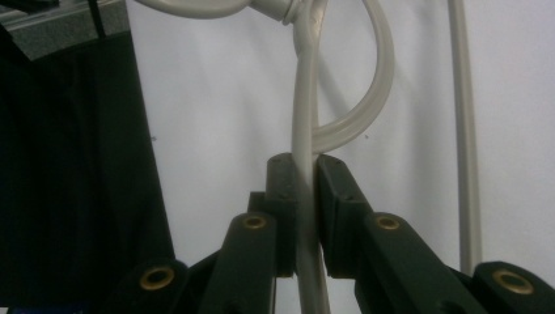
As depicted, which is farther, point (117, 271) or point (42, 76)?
point (42, 76)

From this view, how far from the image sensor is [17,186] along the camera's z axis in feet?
0.650

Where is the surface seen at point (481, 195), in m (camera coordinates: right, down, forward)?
(0.118, 0.023, 0.164)

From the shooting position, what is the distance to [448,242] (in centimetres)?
15.5

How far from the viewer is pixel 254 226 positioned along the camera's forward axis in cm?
6.2

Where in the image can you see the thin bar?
(304,98)

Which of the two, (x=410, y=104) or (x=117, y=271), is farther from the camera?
(x=117, y=271)

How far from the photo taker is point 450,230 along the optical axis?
0.517 ft

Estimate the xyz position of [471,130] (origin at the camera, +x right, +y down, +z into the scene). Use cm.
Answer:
(12.3, -1.7, 17.9)

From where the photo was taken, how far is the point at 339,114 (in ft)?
0.609

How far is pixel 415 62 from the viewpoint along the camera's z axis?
0.198m

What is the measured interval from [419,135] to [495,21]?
0.380 feet

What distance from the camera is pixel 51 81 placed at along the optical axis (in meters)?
0.271

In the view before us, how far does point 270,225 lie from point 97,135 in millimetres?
251

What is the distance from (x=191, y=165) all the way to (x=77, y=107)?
0.540ft

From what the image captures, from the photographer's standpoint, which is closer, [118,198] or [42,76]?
[118,198]

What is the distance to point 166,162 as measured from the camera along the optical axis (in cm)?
17.8

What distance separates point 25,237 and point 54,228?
1.7cm
